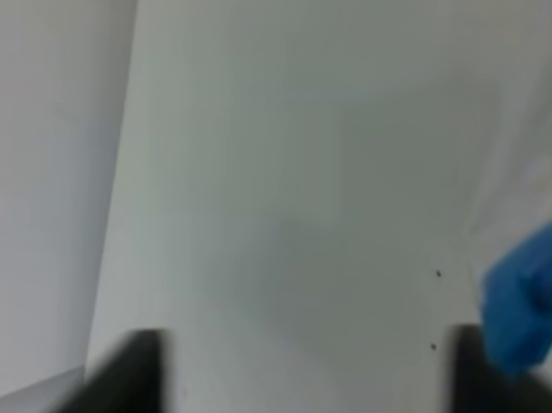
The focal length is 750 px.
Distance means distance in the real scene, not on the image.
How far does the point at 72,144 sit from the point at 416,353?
253mm

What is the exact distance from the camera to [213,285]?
16.13 inches

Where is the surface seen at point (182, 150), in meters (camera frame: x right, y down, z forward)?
(-0.050, -0.030, 0.399)

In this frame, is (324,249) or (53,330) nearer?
(324,249)

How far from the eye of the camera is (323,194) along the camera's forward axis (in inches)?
13.03

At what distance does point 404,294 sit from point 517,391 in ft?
0.69

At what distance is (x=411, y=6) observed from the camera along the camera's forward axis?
0.27 metres

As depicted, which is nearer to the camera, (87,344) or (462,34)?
(462,34)

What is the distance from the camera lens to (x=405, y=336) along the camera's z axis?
315mm

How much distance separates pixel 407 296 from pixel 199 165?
5.45 inches

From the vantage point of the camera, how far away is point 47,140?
449 mm

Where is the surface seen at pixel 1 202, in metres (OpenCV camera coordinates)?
(-0.162, -0.003, 0.449)

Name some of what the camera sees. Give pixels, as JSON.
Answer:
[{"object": "strip", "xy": [524, 319]}]

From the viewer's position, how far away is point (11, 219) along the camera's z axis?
457 mm

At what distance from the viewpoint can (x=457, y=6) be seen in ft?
0.85

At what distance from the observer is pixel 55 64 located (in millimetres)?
431

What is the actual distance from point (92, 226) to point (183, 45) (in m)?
0.17
